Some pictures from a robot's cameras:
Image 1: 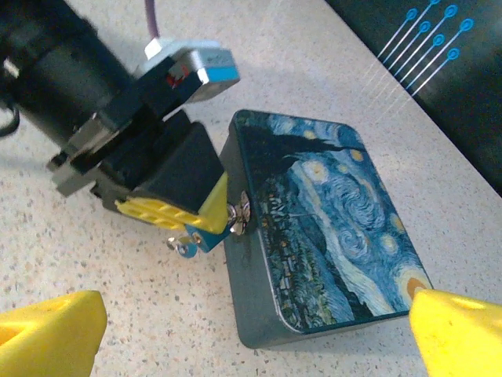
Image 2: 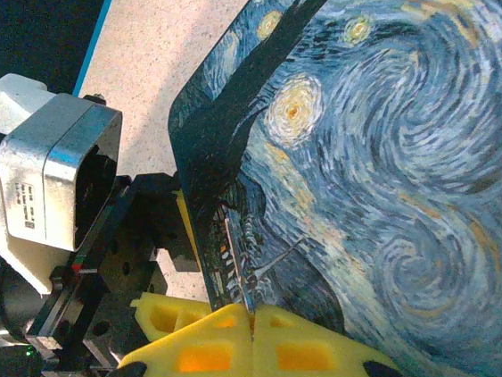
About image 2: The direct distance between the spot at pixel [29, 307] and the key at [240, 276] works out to 11.2 cm.
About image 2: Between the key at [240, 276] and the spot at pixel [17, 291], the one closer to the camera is the key at [240, 276].
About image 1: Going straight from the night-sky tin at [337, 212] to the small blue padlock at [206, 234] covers 9.9 cm.
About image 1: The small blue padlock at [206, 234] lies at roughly 19.7 cm from the camera.
